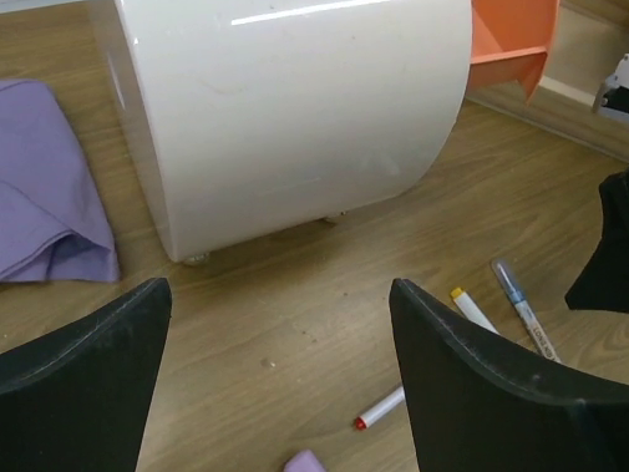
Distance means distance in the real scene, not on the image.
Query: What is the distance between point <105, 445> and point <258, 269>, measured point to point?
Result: 30.3 cm.
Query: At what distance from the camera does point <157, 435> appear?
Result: 33.6 cm.
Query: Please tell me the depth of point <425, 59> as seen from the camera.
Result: 23.8 cm.
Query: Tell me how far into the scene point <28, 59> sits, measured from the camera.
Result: 43.2 cm.
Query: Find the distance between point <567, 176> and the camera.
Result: 52.6 cm.
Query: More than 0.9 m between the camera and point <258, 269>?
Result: No.
